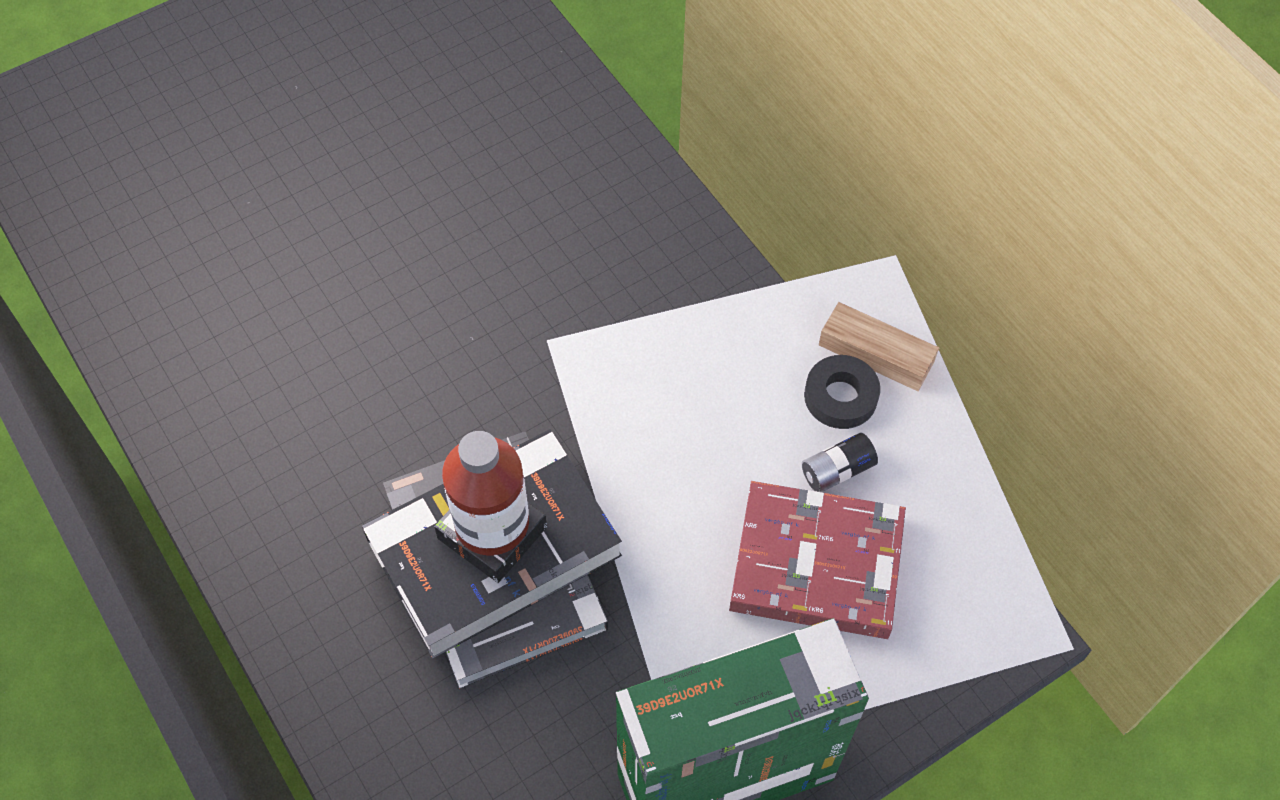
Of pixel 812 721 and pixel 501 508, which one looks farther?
pixel 501 508

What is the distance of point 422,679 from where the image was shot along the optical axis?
1286 mm

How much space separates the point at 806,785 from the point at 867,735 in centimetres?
7.4

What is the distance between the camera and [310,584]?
1327 mm

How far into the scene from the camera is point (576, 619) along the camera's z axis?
1.291 meters

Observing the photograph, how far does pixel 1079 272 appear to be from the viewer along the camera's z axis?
1.681 meters

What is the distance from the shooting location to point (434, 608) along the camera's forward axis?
1261 millimetres

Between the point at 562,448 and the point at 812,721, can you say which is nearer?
the point at 812,721

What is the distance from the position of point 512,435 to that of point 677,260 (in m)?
0.249

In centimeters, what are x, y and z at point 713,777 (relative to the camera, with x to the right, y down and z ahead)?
(5.3, 27.2, 109.8)

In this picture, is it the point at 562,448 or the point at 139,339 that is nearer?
the point at 562,448

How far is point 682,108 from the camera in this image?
7.913ft

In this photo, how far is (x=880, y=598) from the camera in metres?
1.298

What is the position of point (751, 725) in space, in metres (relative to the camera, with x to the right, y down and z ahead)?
(0.077, 0.224, 1.048)

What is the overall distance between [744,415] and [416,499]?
0.315m

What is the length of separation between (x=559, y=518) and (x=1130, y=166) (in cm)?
68.3

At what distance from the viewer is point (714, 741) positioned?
1.043 meters

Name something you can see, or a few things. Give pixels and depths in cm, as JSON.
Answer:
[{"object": "block", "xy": [878, 346], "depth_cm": 141.7}]
